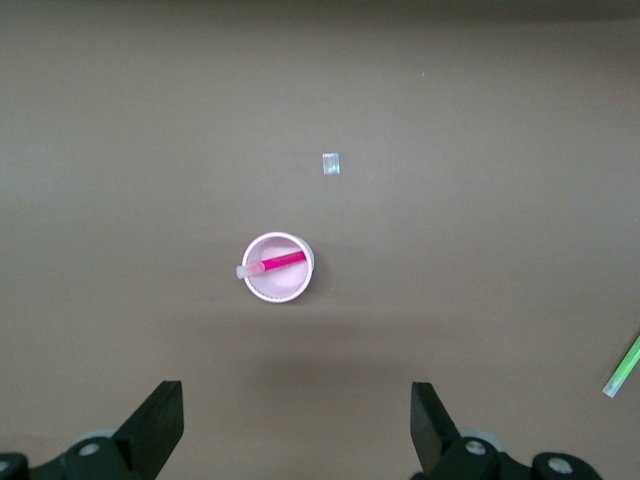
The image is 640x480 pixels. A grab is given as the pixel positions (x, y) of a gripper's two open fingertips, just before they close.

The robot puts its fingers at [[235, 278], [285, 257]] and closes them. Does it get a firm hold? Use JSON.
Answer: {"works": true}

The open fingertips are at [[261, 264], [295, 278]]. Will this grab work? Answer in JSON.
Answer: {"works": false, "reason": "too_narrow"}

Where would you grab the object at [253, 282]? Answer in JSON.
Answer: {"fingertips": [[238, 245], [291, 268]]}

